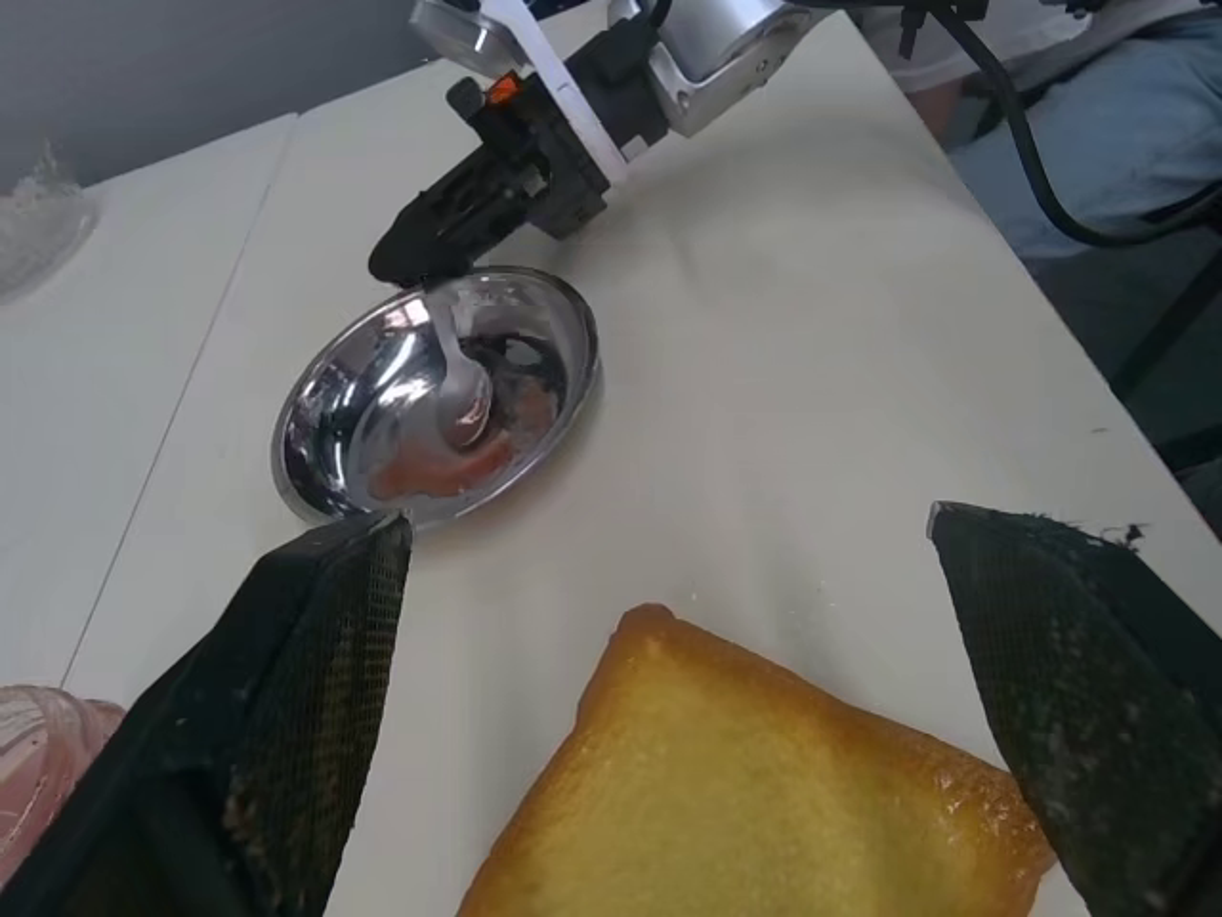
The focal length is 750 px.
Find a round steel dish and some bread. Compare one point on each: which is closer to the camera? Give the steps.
Round steel dish: pixel (358, 444), depth: about 31.7 cm
Bread: pixel (715, 788), depth: about 17.7 cm
Comparison: 17.7 < 31.7
Closer: bread
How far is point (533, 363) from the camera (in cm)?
31.2
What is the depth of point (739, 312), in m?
0.305
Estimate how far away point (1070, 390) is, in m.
0.238
